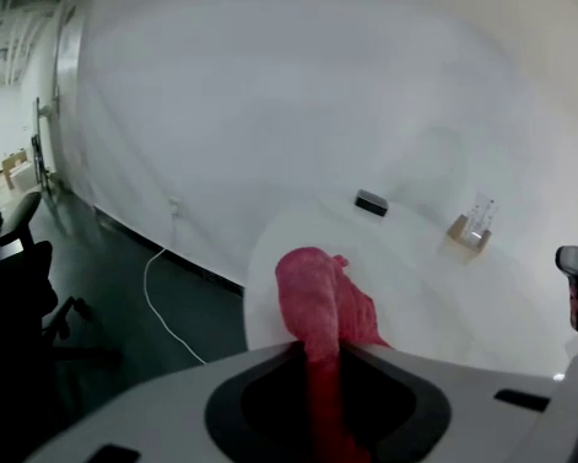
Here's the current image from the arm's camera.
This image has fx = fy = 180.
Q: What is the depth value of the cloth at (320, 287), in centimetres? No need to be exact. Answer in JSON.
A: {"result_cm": 10}
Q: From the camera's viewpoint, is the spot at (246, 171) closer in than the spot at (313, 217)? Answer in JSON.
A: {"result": false}
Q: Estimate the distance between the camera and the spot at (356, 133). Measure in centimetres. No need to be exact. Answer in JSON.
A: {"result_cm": 45}
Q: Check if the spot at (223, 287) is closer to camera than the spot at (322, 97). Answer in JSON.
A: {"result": false}
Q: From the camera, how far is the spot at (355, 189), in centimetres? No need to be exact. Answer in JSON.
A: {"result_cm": 52}
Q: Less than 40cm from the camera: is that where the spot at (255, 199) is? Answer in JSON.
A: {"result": false}
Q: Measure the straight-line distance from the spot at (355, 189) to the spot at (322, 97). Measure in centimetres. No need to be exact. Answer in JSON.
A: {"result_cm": 27}
